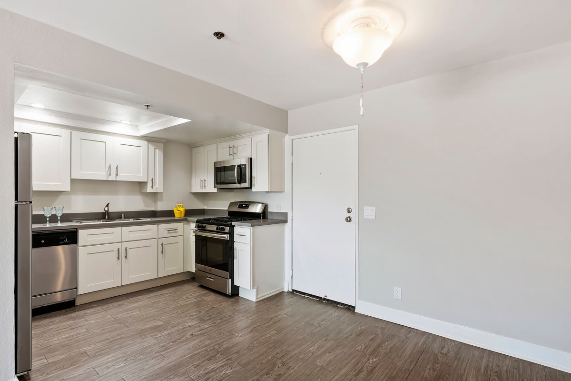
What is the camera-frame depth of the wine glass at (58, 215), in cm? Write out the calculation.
Edges: (59, 206), (58, 224)
Actual span across the view ≈ 21.8 cm
Span in pixels = √((59 - 58)² + (224 - 206)²) = 18 px
Focal length ≈ 290 px
Depth = focal length × actual span / span in pixels = 290 × 21.8 / 18 = 351.2 cm
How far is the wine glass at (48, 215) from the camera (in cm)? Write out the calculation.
Edges: (48, 206), (48, 225)
Actual span across the view ≈ 22.4 cm
Span in pixels = 225 - 206 = 19 px
Depth = focal length × actual span / span in pixels = 290 × 22.4 / 19 = 341.9 cm
